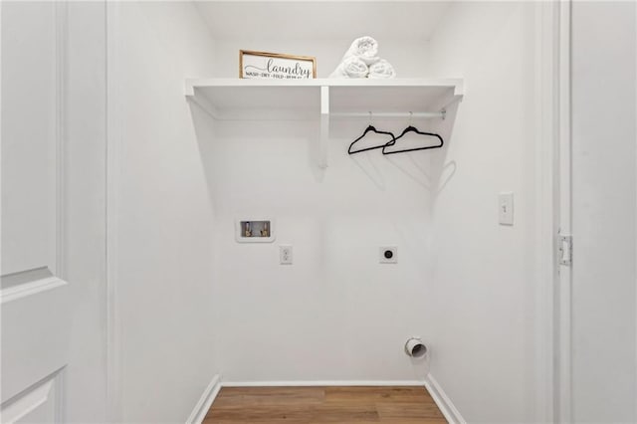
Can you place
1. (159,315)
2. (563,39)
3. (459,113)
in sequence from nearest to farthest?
(563,39), (159,315), (459,113)

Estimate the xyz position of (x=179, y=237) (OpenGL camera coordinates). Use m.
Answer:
(-0.64, -0.12, -1.37)

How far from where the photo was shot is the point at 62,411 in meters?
0.63

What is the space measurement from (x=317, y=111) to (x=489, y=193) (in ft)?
3.51

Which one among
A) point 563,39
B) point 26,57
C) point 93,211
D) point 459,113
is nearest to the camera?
point 26,57

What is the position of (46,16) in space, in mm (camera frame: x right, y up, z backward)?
(-533, 383, -586)

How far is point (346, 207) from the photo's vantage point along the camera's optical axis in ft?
6.08

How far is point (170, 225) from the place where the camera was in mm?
1288

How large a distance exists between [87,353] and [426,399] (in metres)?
1.69

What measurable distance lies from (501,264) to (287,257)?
1.14m

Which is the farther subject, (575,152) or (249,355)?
(249,355)

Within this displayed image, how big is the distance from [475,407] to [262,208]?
147 cm

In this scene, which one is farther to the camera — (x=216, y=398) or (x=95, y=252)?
(x=216, y=398)

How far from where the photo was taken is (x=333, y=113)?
162cm

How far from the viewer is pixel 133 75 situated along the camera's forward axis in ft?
3.33

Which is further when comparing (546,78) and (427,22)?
(427,22)

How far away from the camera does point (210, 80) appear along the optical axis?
145cm

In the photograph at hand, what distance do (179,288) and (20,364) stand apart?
0.84m

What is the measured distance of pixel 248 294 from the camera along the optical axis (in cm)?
185

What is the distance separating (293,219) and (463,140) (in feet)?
3.37

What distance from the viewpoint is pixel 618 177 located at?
0.73m

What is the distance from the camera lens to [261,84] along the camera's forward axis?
146cm

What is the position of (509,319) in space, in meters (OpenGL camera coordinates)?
(0.71, -0.40, -1.11)
